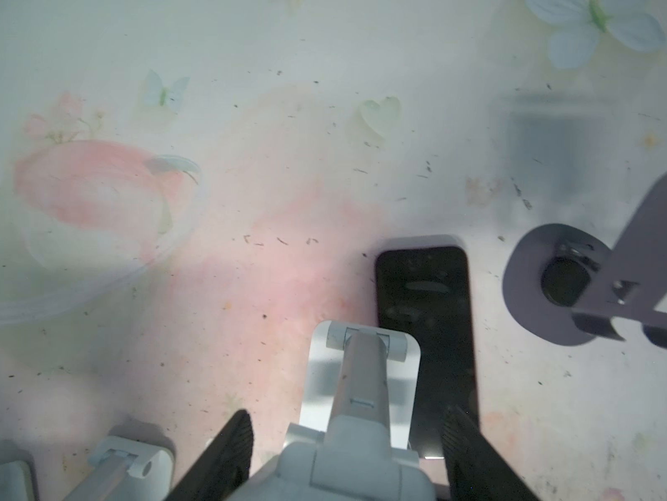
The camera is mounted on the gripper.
pixel of the phone = [422, 312]
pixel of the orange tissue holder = can't see any orange tissue holder
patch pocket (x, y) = no patch pocket visible
Euclidean point [523, 61]–point [172, 130] = 12.0 inches
lens-to-point [116, 139] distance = 10.6 inches
